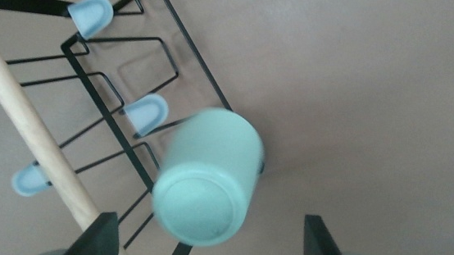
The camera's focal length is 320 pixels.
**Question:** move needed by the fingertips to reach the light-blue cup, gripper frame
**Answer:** 0.5 cm left, 1.3 cm up and 4.3 cm forward

